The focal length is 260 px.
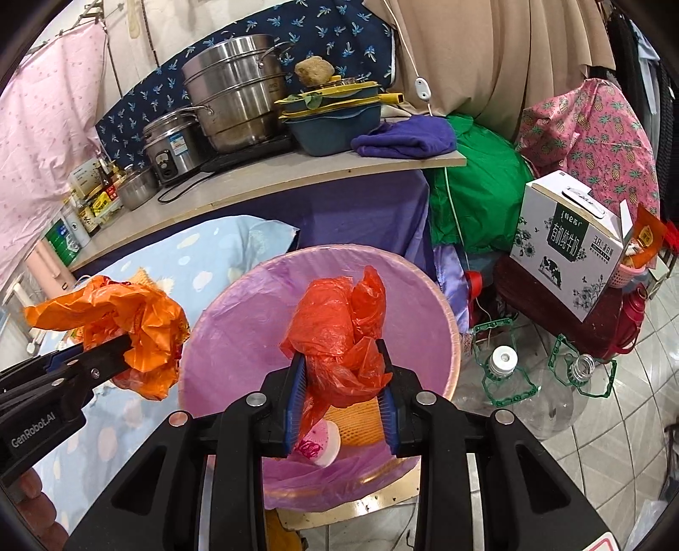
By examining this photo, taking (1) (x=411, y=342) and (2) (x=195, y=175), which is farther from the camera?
(2) (x=195, y=175)

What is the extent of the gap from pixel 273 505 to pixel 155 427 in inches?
6.45

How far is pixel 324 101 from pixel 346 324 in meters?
0.47

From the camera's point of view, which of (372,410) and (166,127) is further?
(166,127)

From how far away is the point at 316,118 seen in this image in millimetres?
432

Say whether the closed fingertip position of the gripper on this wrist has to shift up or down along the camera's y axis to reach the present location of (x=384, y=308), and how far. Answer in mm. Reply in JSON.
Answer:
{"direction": "up", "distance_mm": 26}

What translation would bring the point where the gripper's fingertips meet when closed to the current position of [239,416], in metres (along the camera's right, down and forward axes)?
(-0.032, 0.003, -0.061)

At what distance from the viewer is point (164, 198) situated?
0.64m

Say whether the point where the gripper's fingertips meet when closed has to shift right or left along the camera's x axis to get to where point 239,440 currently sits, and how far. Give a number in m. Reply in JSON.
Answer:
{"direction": "left", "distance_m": 0.029}

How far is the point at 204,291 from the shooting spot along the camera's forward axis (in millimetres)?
324

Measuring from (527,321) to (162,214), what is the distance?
137.1 cm

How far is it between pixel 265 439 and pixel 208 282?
0.32 m

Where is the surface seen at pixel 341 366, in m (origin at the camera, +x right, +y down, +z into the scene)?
(0.000, 0.030, 0.095)

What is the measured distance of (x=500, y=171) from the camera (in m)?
0.51

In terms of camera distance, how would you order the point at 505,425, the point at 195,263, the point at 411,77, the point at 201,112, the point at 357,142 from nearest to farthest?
the point at 505,425
the point at 195,263
the point at 357,142
the point at 201,112
the point at 411,77

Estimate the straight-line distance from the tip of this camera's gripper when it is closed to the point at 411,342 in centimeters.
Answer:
14.9

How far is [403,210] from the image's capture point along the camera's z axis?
0.58 meters

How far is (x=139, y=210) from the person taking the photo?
0.69m

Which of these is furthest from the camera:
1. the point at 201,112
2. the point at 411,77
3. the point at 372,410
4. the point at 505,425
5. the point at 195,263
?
the point at 411,77

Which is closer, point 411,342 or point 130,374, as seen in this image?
point 130,374

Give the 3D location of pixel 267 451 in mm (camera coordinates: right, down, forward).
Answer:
(-22, 50, 65)

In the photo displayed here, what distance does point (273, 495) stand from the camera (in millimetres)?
117

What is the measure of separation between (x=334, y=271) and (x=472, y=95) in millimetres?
774

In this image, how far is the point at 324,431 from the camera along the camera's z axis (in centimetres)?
28.7

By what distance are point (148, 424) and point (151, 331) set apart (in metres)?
0.21

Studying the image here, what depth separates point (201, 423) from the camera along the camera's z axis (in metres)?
0.07

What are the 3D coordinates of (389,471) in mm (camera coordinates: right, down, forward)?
(28, 108, 122)
